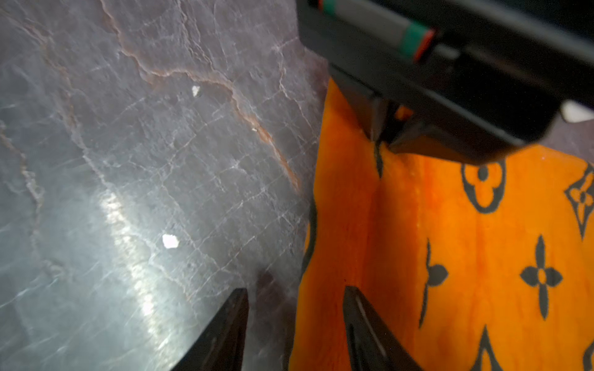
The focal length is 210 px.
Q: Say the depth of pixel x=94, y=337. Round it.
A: 4 inches
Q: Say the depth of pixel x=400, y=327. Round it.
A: 5 inches
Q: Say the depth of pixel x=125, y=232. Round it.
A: 4 inches
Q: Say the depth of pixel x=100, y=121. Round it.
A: 4 inches
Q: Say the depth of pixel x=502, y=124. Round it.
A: 2 inches
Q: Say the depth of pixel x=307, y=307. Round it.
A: 4 inches
